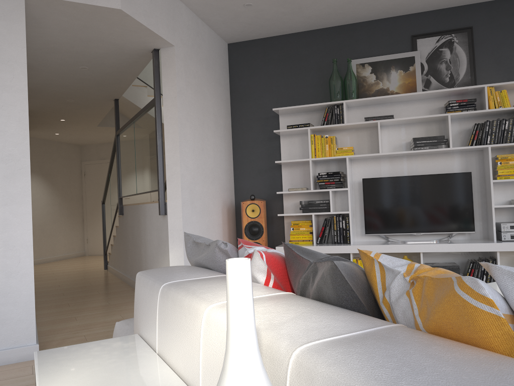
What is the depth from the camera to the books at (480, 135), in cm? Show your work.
Edges: (483, 122), (477, 145)
Real span across the line of sight: about 24.1 cm
Apparent span = sqrt((483 - 477)^2 + (145 - 122)^2) = 24 px
Focal length: about 450 px
Depth = focal length * real span / apparent span = 450 * 24.1 / 24 = 451.9 cm
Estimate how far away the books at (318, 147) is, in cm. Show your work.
Edges: (317, 135), (319, 157)
Real span across the line of sight: about 25.8 cm
Apparent span = sqrt((319 - 317)^2 + (157 - 135)^2) = 22 px
Depth = focal length * real span / apparent span = 450 * 25.8 / 22 = 527.7 cm
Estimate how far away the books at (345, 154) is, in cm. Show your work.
Edges: (336, 155), (354, 153)
Real span across the line of sight: about 19.8 cm
Apparent span = sqrt((354 - 336)^2 + (155 - 153)^2) = 18 px
Depth = focal length * real span / apparent span = 450 * 19.8 / 18 = 495.0 cm
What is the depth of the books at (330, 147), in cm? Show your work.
Edges: (329, 136), (330, 157)
Real span across the line of sight: about 23.5 cm
Apparent span = sqrt((330 - 329)^2 + (157 - 136)^2) = 21 px
Depth = focal length * real span / apparent span = 450 * 23.5 / 21 = 503.6 cm
